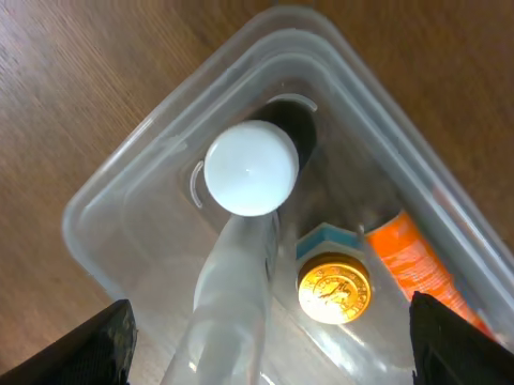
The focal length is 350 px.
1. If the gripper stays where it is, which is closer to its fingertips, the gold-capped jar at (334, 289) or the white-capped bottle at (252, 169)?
The white-capped bottle.
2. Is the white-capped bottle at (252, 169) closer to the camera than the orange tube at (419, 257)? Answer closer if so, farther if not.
Closer.
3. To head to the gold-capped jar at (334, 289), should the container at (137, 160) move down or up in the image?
Down.
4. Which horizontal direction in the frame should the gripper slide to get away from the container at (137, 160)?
Right.
